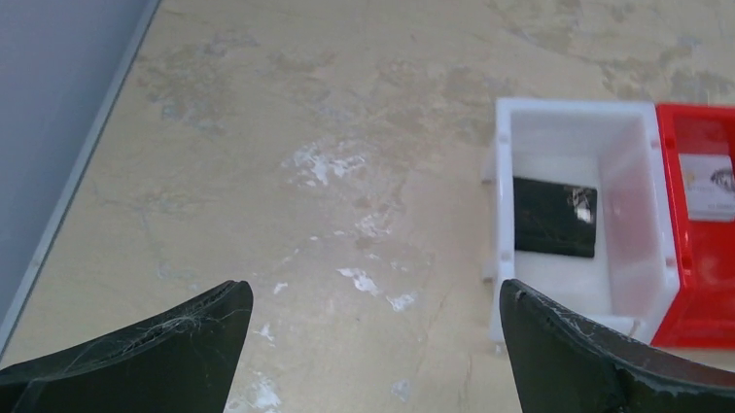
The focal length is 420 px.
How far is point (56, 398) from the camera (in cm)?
6.2
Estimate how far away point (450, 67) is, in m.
0.418
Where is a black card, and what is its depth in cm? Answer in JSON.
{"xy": [556, 207], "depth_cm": 36.7}
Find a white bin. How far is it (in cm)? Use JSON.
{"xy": [568, 142], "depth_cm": 35.6}
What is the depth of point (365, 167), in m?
0.390
